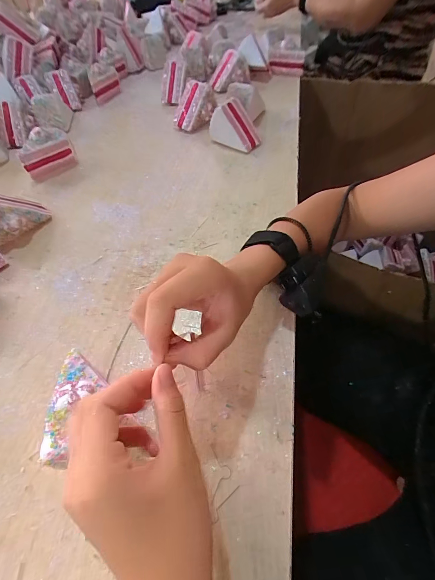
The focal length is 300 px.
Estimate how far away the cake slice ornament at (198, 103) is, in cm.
57.7
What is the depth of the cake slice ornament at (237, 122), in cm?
52.0
